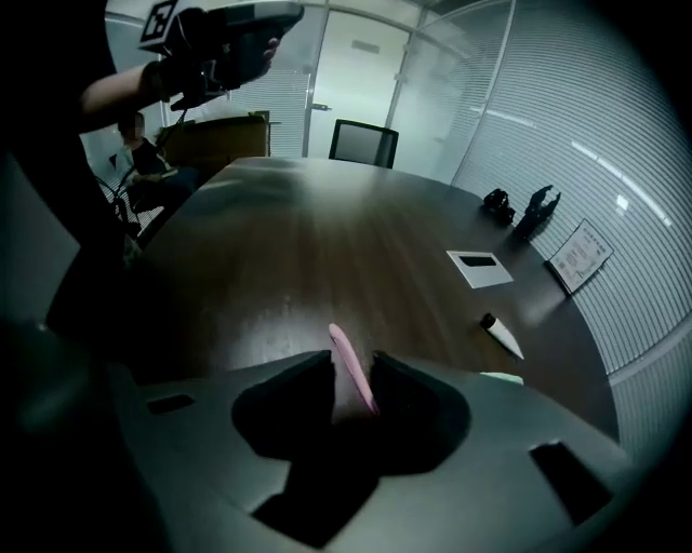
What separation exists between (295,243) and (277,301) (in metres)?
0.089

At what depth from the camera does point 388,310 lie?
16.6cm

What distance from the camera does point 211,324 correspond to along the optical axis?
12.1cm

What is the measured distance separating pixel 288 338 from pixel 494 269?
379mm

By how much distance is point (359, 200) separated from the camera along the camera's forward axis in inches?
13.02

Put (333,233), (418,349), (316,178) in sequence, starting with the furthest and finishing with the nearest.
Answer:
(316,178) → (333,233) → (418,349)

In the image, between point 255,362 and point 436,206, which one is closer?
point 255,362

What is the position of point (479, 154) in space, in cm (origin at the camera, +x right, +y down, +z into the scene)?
(76.6, -67.2, 66.9)

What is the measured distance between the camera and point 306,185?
344 millimetres

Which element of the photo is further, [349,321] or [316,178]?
[316,178]

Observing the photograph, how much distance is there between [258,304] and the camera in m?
0.145

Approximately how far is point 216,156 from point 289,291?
215.4 centimetres

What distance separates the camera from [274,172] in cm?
37.9

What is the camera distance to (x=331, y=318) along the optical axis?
150 mm

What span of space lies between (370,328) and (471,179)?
1.120 metres

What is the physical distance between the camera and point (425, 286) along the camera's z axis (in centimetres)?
19.8

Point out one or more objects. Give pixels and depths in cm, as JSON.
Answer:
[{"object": "pink strip", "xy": [338, 337], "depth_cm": 13.5}]

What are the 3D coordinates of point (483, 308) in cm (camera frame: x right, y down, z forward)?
(19.5, 5.4, 19.1)
